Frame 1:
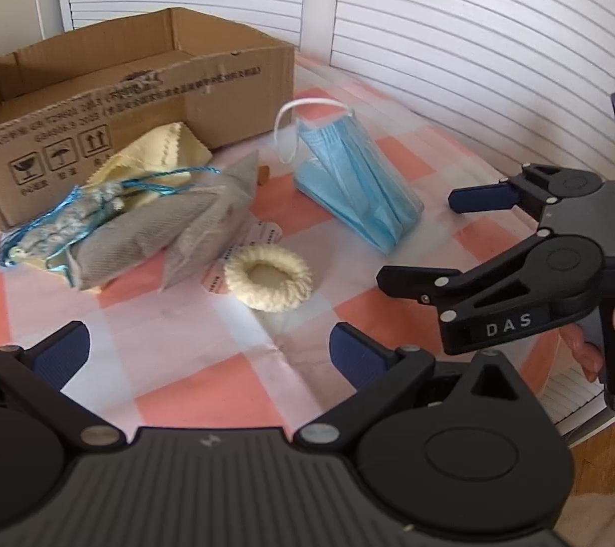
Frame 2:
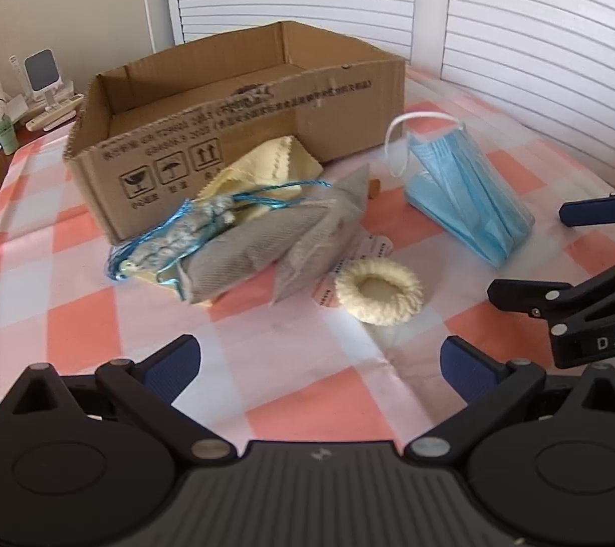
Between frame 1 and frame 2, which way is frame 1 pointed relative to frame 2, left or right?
Right.
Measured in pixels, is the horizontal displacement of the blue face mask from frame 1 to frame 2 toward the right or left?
Right.
